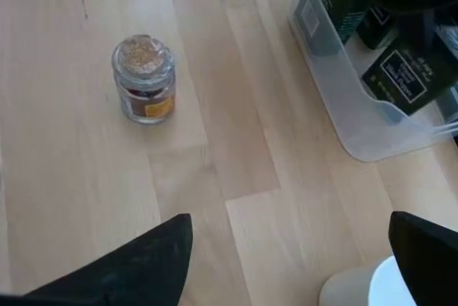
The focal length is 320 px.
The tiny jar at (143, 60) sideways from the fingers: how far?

The lateral shift required before the jaws line up with the tiny jar at (143, 60) is 8.3cm to the left.

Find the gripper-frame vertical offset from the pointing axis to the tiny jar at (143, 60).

The up/down offset of the tiny jar at (143, 60) from the tool axis, in the gripper frame, is 5.4cm up.

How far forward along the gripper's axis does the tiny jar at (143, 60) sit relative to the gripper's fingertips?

Along the tool axis, the tiny jar at (143, 60) sits beyond the tool tip by 11.7cm.

